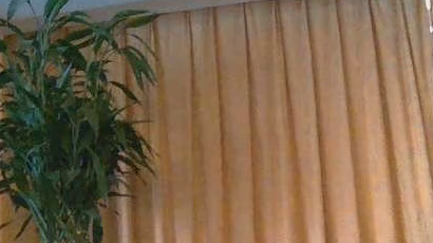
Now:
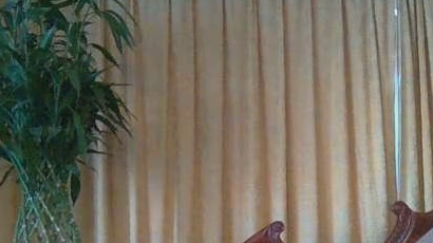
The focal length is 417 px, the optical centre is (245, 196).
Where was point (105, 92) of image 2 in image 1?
[126, 131]
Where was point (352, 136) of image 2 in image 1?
[393, 163]
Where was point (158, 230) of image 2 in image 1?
out of view
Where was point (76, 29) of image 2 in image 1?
[94, 67]
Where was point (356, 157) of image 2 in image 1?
[399, 186]
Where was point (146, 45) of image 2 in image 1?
[168, 81]
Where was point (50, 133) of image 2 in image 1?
[68, 177]
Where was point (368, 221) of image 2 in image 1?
out of view
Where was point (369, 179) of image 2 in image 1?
[416, 208]
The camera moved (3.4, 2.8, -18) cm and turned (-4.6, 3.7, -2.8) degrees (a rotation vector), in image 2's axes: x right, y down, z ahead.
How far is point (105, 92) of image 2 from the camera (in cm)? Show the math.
Match in image 1: (126, 131)
Lens distortion: small
Without the rotation = (126, 131) rotated by (4.6, -3.7, 2.8) degrees = (98, 88)
Disparity in x = 98 - 105 = -7 px, too small to triangulate
Depth ≈ 186.2 cm
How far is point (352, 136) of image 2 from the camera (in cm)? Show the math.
Match in image 1: (393, 163)
Lens distortion: small
Without the rotation = (393, 163) rotated by (4.6, -3.7, 2.8) degrees = (367, 137)
Disparity in x = 367 - 352 = 15 px
Pixels from centre = 367 - 245 = 122 px
Depth = (focal length × move right - pixels from centre × move ahead) / disparity = (417 × 3.4 - 122 × (-18)) / 15 = (1417.8 - (-2196)) / 15 = 3613.8 / 15 = 240.9 cm
